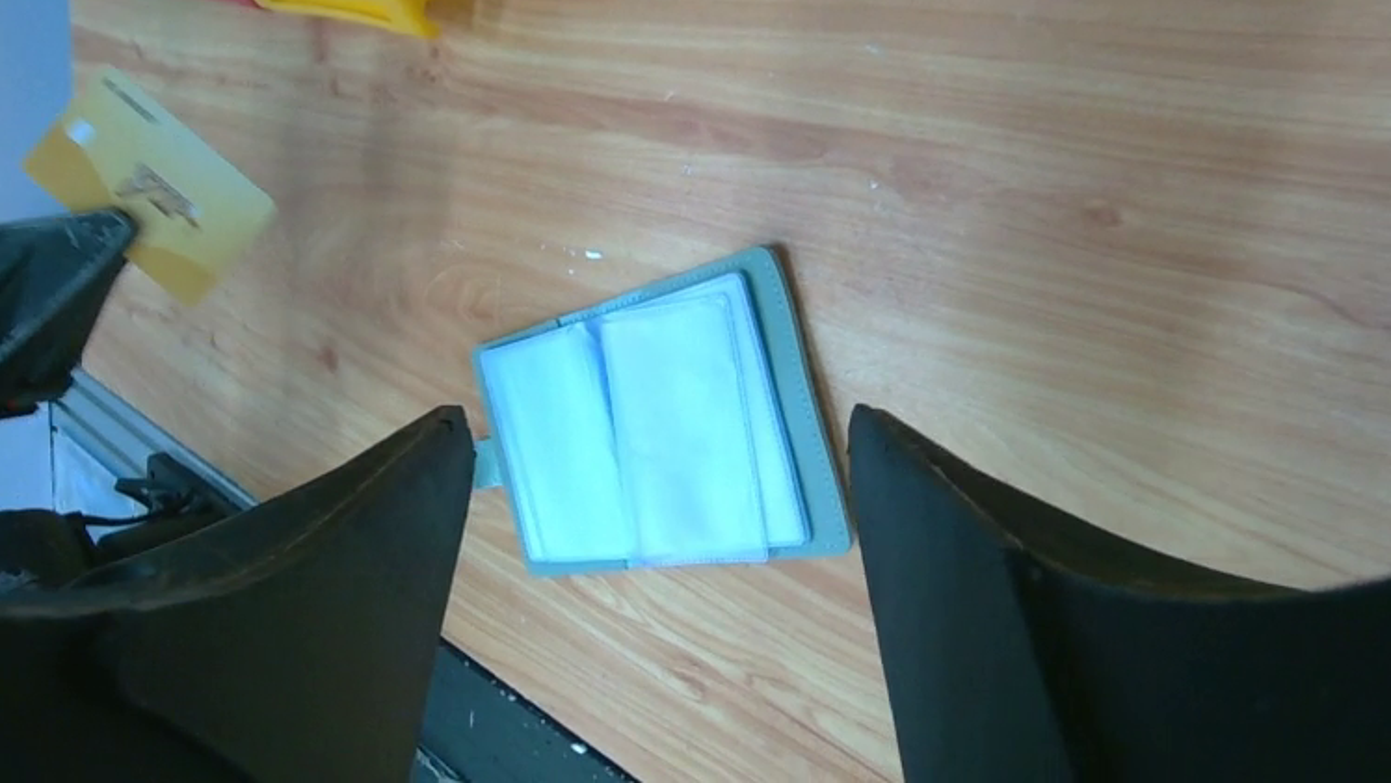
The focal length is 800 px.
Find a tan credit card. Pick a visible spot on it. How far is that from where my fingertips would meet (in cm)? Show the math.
Where the fingertips would meet: at (654, 426), depth ≈ 14.9 cm
Tan credit card: at (121, 159), depth ≈ 29.7 cm
Ahead = object depth − fingertip depth = 29.7 − 14.9 = 14.8 cm
Right of the fingertips ≈ -20.1 cm
Down from the fingertips ≈ -8.3 cm
Straight-line distance = √(ahead² + right² + down²) = √(14.8² + (-20.1)² + (-8.3)²) = 26.3 cm
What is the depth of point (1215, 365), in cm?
19.7
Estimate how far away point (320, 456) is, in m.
0.448
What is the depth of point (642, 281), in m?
0.300
